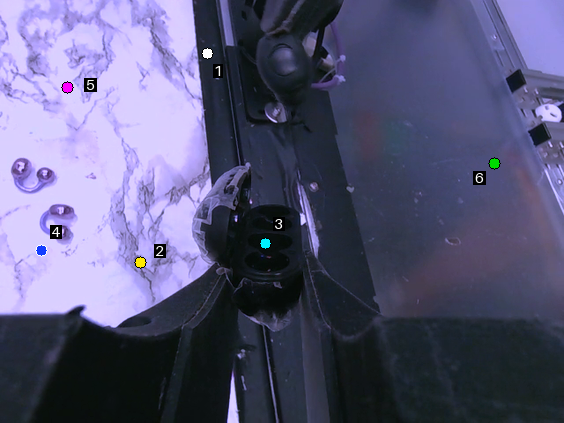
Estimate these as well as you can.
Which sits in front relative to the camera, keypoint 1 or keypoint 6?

keypoint 1

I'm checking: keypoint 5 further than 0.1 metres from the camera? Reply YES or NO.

YES

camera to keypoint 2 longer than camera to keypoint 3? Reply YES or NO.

YES

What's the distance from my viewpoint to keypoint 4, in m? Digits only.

0.276

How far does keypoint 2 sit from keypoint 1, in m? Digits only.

0.259

